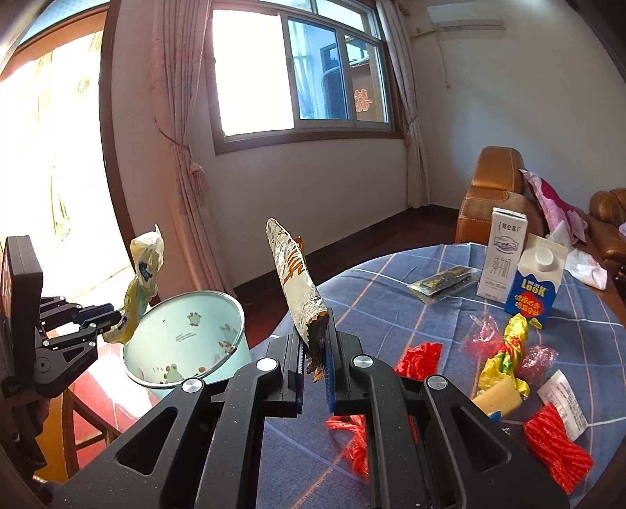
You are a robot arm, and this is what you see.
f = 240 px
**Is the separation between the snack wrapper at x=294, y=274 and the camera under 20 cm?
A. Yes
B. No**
A.

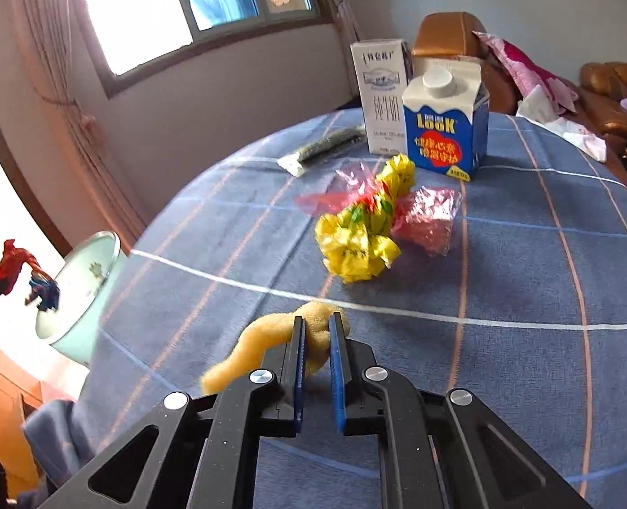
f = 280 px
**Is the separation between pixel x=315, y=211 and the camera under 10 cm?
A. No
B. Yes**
A.

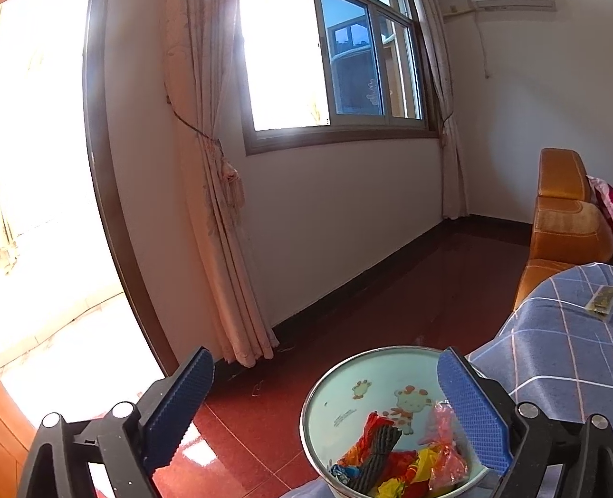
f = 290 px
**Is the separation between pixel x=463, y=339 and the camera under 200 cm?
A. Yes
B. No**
A.

